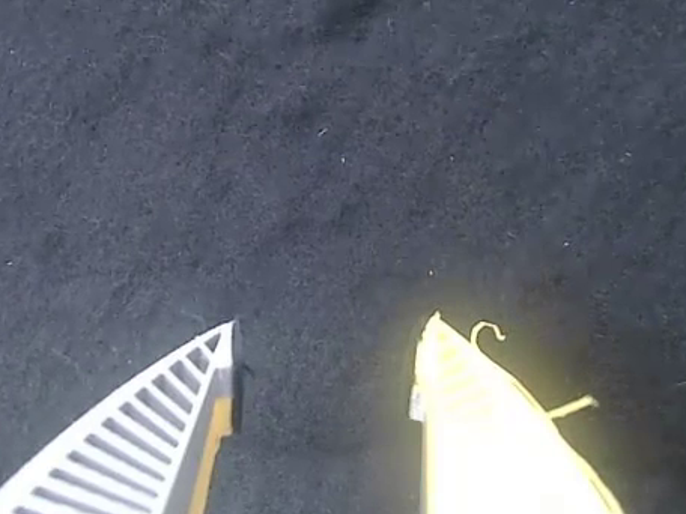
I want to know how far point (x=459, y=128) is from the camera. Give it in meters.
~0.180 meters.
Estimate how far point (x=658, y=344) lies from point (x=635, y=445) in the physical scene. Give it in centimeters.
~2.4 centimeters.
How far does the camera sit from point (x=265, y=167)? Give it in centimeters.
~18.9 centimeters.
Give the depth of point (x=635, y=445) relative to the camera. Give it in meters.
~0.167 meters.
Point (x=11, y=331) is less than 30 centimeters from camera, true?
Yes.
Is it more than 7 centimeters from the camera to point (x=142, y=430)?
Yes.
